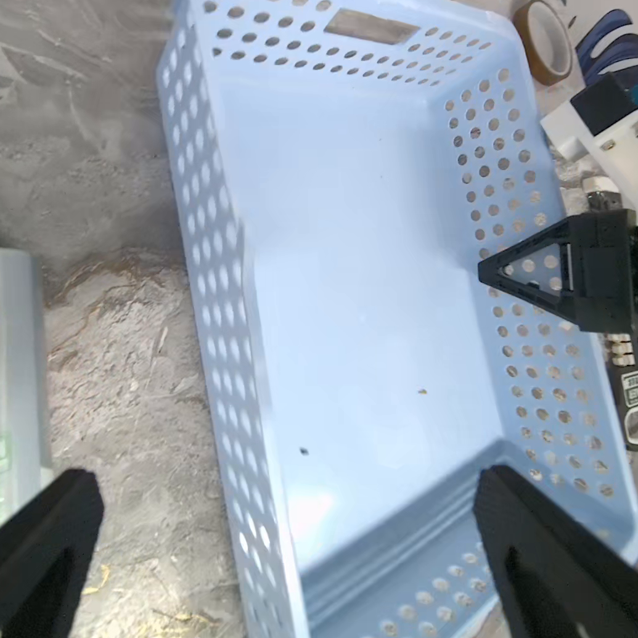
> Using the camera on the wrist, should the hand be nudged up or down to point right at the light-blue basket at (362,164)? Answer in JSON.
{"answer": "up"}
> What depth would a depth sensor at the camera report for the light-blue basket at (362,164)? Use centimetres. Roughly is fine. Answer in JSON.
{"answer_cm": 30}
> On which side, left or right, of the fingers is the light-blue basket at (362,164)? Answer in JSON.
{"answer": "right"}
